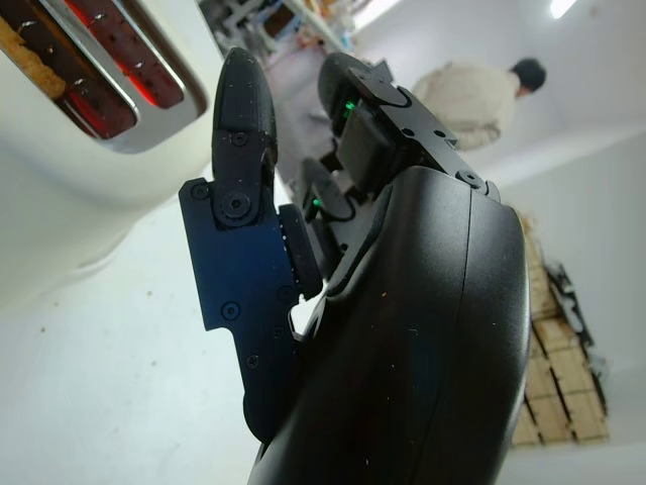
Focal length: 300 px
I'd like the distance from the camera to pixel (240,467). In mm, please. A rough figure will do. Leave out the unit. 290
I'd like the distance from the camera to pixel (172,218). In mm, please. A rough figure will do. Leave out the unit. 311
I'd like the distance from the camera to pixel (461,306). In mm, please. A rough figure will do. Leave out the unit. 57
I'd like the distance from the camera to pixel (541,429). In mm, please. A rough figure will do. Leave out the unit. 2458
